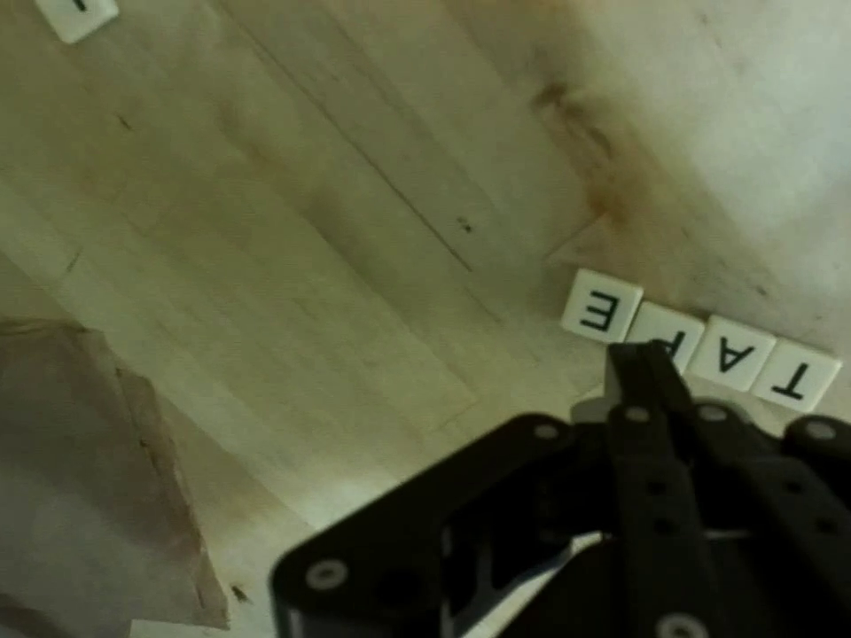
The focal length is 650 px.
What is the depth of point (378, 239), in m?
0.188
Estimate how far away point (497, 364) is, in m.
0.200
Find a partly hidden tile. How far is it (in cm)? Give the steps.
Pixel: (800, 370)
Opposite edges: (767, 362), (825, 391)
Span in the image = √((825 − 767)² + (391 − 362)²) = 65 px
Physical span ≈ 1.9 cm
Distance = focal length × physical span / span in the image = 650 × 1.9 / 65 = 19.0 cm
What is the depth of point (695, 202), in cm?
16.7
